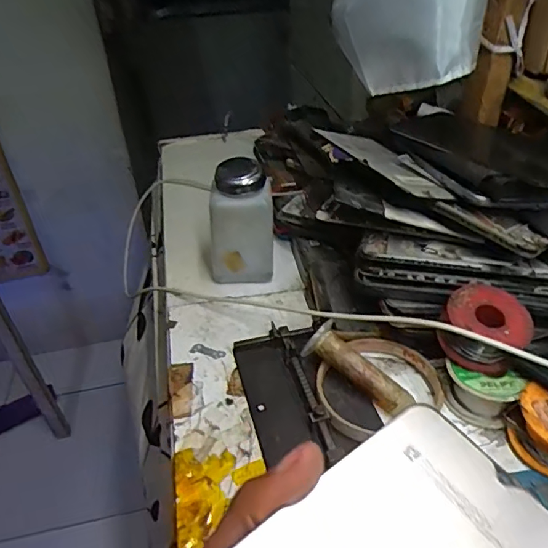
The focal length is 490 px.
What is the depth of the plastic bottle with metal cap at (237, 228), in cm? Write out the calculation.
Endpoints: (239, 156), (242, 283)
Real size ≈ 10.8 cm
Size in pixels = √((242 - 239)² + (283 - 156)²) = 127 px
Distance from the camera = focal length · real size / size in pixels = 490 · 10.8 / 127 = 41.7 cm
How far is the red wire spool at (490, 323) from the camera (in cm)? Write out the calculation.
Endpoints: (444, 309), (530, 342)
Real size ≈ 6.2 cm
Size in pixels = √((530 - 444)² + (342 - 309)²) = 92 px
Distance from the camera = focal length · real size / size in pixels = 490 · 6.2 / 92 = 33.0 cm
